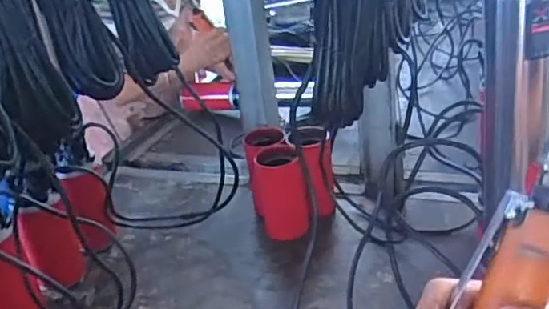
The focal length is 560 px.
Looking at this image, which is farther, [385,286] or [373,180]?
[373,180]

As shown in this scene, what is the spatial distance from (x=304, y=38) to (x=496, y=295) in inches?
60.57

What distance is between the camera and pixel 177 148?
1.39 metres

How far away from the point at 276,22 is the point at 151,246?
110.7 cm

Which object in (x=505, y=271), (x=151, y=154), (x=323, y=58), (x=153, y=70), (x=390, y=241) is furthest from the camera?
(x=151, y=154)

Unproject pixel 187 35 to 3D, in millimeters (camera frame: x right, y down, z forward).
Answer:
(-236, -325, 1553)

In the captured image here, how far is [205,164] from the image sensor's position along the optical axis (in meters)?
1.30

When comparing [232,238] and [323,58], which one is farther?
[232,238]

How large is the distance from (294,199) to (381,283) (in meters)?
0.20

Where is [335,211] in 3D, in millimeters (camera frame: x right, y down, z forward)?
(109, 102, 996)

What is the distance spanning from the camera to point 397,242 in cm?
90.7

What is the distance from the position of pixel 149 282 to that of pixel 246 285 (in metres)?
0.16

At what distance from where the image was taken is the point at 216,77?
5.458 ft

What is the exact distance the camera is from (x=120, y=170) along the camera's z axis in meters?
1.27

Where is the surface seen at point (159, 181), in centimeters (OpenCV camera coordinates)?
(-24.4, 5.8, 121.6)

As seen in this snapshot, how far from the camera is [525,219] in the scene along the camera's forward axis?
0.996 ft

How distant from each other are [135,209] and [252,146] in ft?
1.07

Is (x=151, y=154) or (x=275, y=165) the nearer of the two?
(x=275, y=165)

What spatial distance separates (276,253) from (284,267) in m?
0.04

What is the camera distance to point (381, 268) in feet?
2.87

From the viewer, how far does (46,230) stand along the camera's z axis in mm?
904

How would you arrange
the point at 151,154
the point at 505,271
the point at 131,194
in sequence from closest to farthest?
the point at 505,271 < the point at 131,194 < the point at 151,154

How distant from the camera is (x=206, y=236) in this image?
3.391 feet
